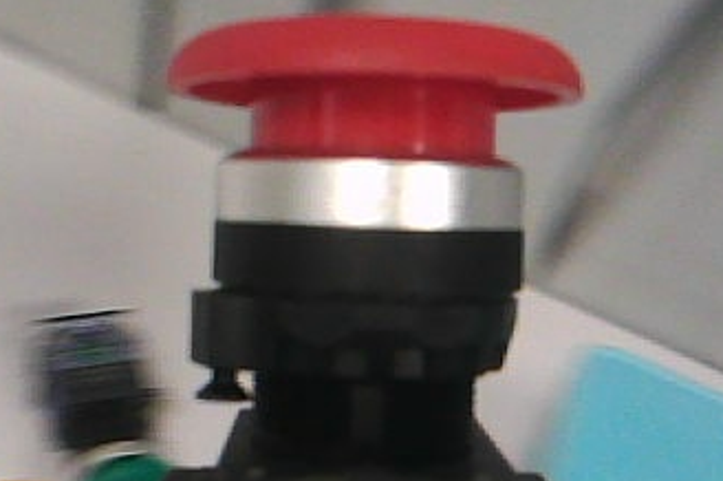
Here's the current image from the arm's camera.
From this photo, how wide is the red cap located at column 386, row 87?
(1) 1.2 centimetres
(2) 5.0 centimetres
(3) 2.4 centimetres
1

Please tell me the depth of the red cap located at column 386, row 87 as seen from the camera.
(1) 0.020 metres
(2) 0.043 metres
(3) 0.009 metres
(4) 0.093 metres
4

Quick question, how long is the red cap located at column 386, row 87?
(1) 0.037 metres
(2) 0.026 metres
1

